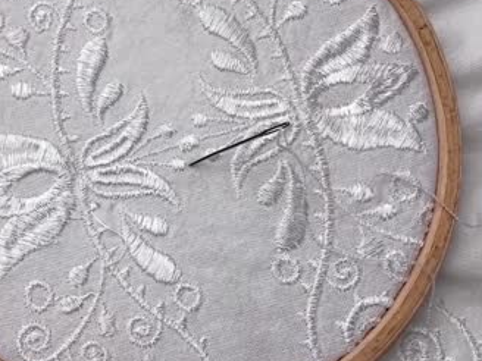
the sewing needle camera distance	43.3 cm
